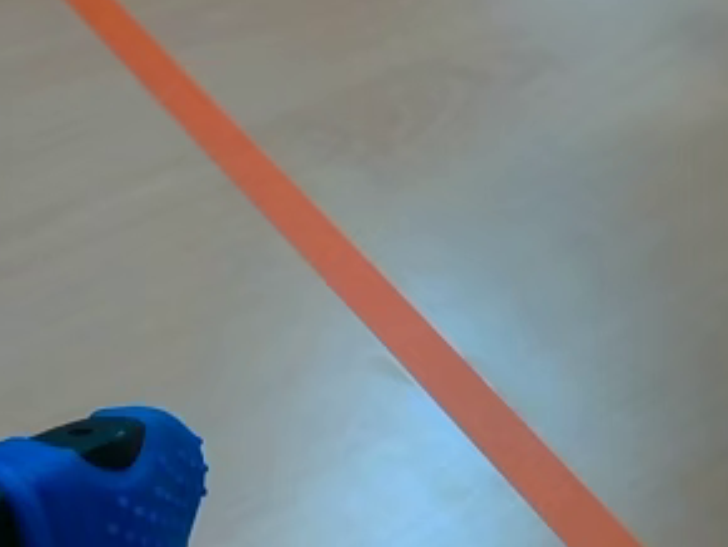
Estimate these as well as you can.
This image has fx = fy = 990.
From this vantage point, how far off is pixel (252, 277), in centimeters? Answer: ~39.0 centimeters
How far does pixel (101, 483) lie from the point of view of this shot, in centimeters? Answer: ~9.5 centimeters
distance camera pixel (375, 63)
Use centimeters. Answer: ~48.1 centimeters
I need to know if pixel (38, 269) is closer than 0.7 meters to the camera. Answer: Yes
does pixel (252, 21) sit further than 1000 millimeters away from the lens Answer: No
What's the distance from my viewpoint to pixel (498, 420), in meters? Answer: ~0.340 meters
